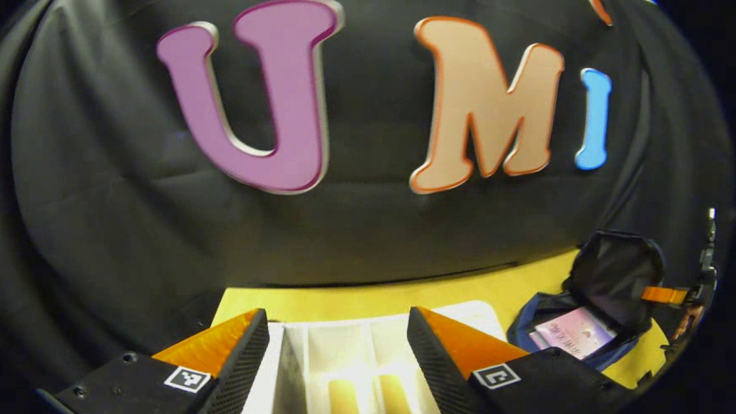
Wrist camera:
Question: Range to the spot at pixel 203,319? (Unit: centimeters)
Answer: 50.6 cm

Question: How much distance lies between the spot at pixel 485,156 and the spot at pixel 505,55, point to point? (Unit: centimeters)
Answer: 19.8 cm

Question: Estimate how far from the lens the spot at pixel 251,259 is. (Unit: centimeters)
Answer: 47.8 cm

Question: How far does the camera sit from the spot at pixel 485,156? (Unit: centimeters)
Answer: 41.3 cm

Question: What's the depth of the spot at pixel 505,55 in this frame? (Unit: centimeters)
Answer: 32.5 cm

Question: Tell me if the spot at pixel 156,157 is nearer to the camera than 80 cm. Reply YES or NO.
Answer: YES

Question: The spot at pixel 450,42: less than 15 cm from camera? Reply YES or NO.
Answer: NO

